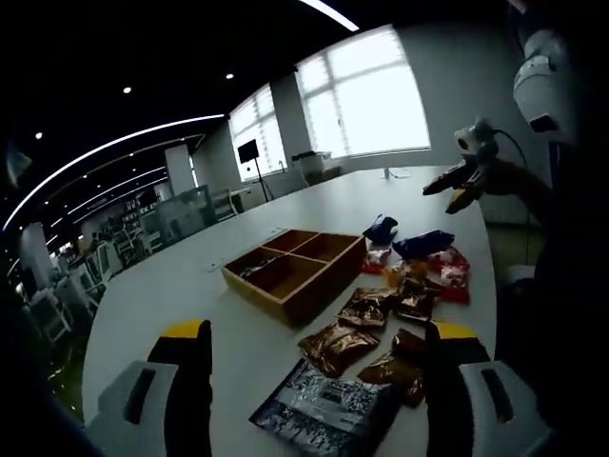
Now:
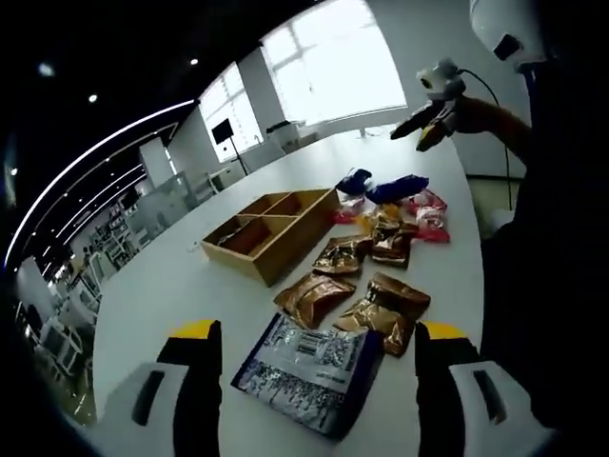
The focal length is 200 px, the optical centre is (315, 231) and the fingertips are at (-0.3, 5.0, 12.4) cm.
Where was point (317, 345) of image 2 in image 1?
[342, 393]
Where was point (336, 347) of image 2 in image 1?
[361, 397]
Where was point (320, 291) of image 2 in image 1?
[346, 342]
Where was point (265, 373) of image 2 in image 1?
[287, 414]
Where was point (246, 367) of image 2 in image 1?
[267, 406]
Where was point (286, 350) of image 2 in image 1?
[311, 395]
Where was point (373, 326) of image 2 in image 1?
[396, 380]
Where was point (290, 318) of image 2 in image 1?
[315, 364]
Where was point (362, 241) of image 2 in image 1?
[388, 296]
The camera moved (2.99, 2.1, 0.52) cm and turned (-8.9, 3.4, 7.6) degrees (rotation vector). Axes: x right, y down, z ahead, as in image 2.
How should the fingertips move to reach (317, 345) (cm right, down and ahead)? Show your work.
Match in image 1: (342, 393)
Lens distortion: too large to triangulate
Depth ≈ 14.2 cm
Right of the camera ≈ 0.2 cm
Down from the camera ≈ 9.1 cm
Offset = (right, down, depth) − fingertips = (0.2, 9.1, 14.2) − (-0.3, 5.0, 12.4) = (0.5, 4.1, 1.8) cm
Between the fingers? no
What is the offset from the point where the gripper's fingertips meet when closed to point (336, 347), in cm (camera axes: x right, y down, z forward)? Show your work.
Match in image 1: (361, 397)
Lens distortion: too large to triangulate
Depth ≈ 13.3 cm
Right of the camera ≈ 1.6 cm
Down from the camera ≈ 8.8 cm
Offset = (right, down, depth) − fingertips = (1.6, 8.8, 13.3) − (-0.3, 5.0, 12.4) = (1.9, 3.8, 0.9) cm
Between the fingers? no
